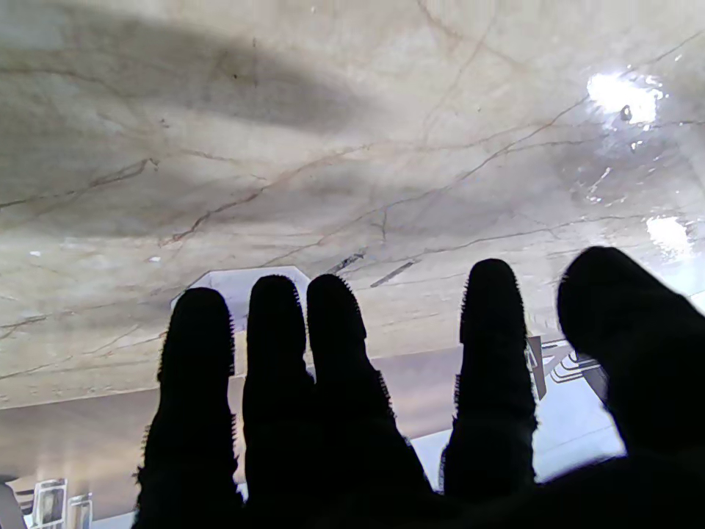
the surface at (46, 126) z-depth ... 0.130 meters
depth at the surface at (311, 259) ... 0.259 meters
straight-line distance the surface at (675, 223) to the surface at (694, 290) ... 0.510 meters
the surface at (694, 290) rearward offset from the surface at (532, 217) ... 0.440 meters
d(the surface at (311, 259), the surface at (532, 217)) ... 0.153 meters
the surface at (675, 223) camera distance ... 0.343 meters
